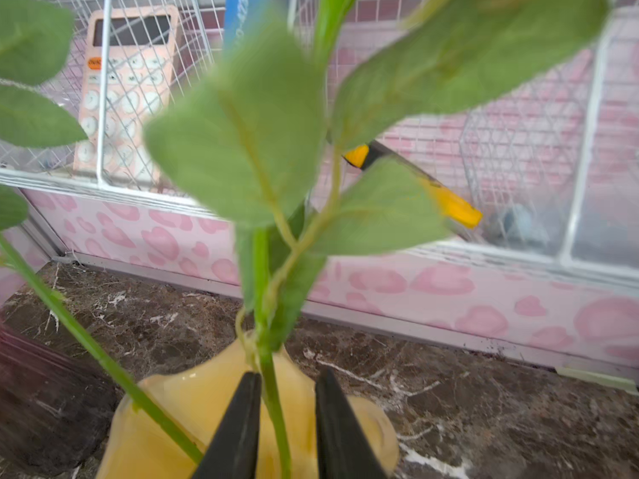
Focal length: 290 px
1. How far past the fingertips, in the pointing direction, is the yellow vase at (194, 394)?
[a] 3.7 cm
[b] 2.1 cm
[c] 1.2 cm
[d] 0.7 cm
a
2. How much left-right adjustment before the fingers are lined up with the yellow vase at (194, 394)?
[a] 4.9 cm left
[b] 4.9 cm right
a
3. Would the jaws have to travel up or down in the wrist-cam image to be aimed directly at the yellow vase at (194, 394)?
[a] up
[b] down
b
